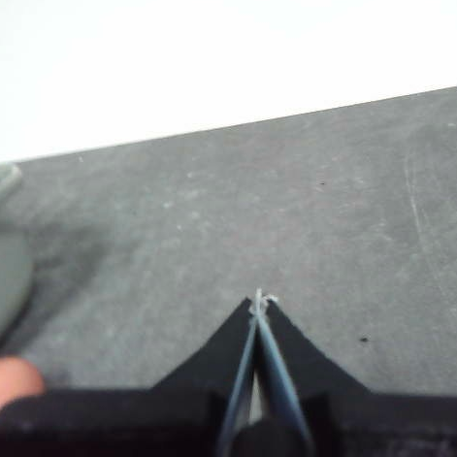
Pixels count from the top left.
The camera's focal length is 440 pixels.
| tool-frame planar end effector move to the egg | left 153 mm, then down 112 mm |
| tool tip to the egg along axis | 98 mm |
